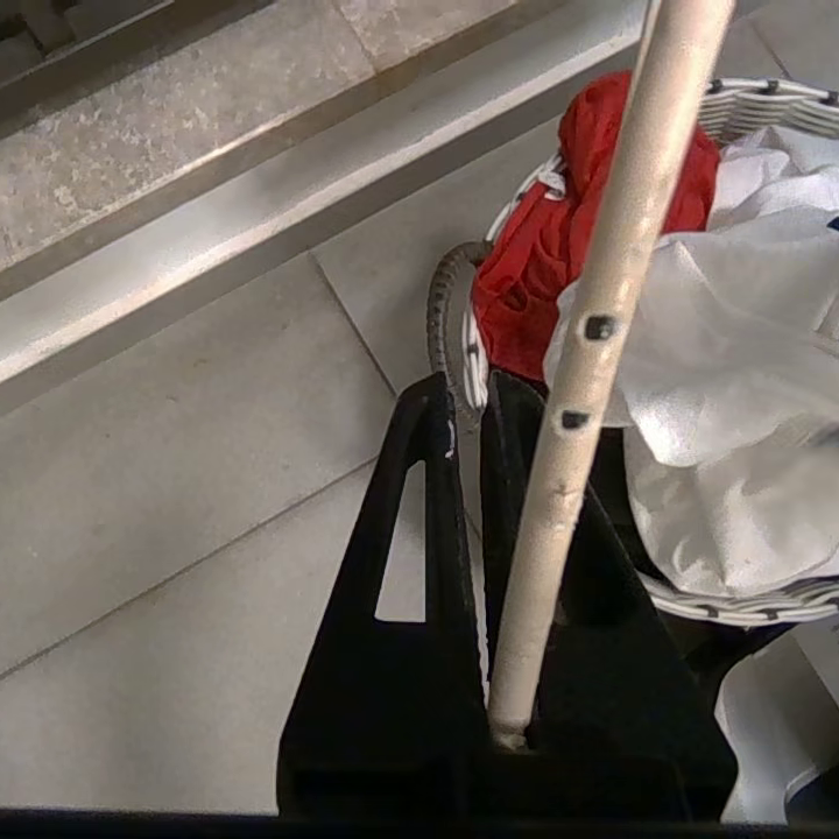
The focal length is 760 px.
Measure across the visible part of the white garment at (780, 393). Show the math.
Actual size ≈ 30.0 cm
Edge pixels: (751, 594), (817, 138)
Size in the image = √((817 - 751)² + (594 - 138)²) = 461 px
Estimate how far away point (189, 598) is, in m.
0.79
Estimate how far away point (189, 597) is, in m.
0.79
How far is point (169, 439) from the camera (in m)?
0.81
